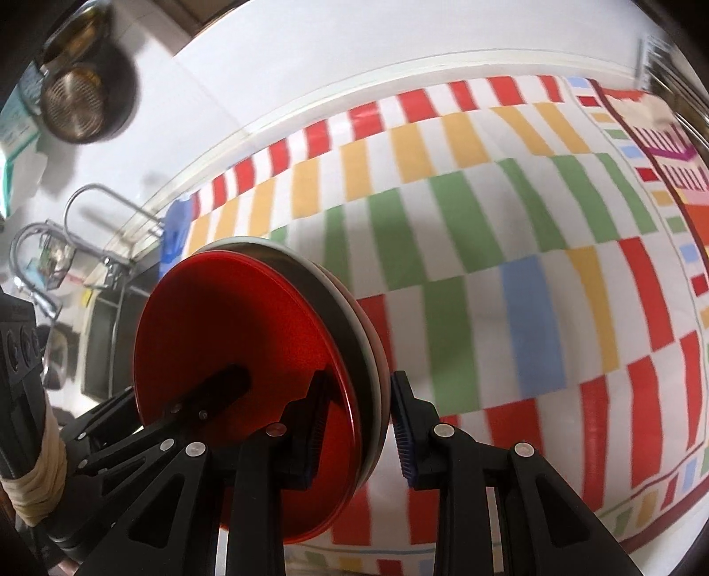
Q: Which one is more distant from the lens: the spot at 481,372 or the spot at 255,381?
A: spot at 481,372
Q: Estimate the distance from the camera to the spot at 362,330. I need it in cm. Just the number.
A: 9.4
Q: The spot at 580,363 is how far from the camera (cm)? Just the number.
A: 15.7
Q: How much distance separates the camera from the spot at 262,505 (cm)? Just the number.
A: 4.6
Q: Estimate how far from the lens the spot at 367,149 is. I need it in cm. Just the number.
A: 30.1
